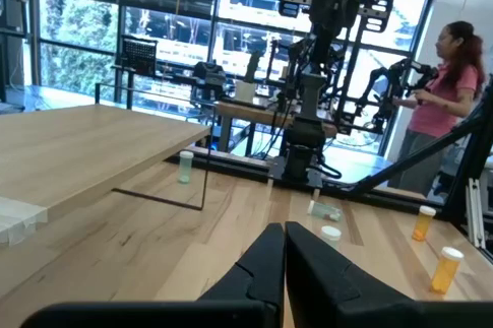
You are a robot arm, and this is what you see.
Q1. In the eye-in-hand camera, how far vertically is the white cap at [450, 253] from the gripper's approach line? Tell me briefly.
A1. Nudge it 19.0cm down.

Q2. Horizontally speaking, is the white cap at [450, 253] right of the tool tip? Write 1 for yes and 0 for no.
A2. 1

Q3. Question for the scene: gripper goes 13cm ahead in its facing direction — is the white cap at [450, 253] still beyond it? Write 1 for yes and 0 for no.
A3. 1

